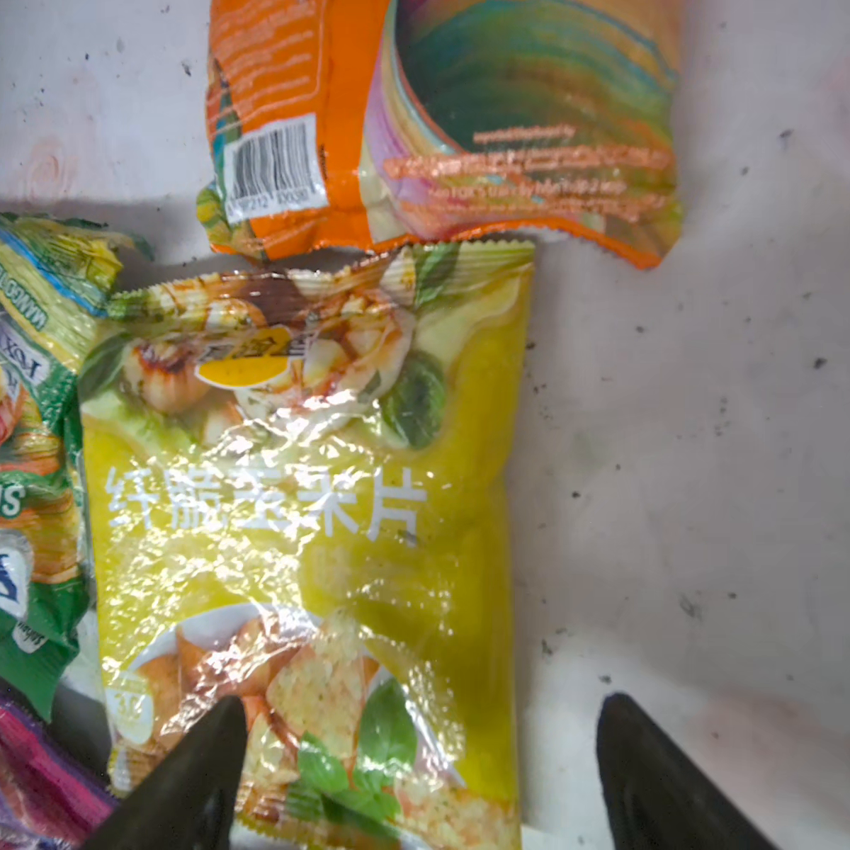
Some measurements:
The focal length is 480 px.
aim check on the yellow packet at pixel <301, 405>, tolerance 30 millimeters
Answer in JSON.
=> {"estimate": false}
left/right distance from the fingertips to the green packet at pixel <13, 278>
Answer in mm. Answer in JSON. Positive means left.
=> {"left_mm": 134}
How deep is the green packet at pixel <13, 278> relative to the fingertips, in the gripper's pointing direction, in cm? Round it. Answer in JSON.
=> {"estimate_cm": 10}
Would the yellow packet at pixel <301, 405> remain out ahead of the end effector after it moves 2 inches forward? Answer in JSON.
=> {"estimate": false}
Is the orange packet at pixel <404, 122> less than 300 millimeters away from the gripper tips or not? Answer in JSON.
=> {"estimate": true}
